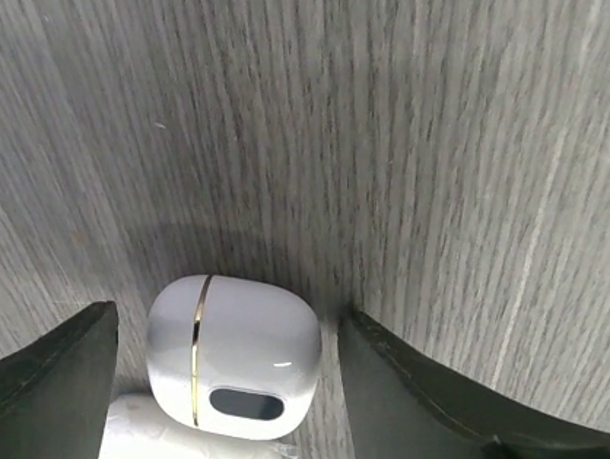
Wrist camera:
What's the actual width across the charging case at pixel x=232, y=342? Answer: 1.7 inches.
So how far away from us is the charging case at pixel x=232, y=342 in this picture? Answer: 5.2 inches.
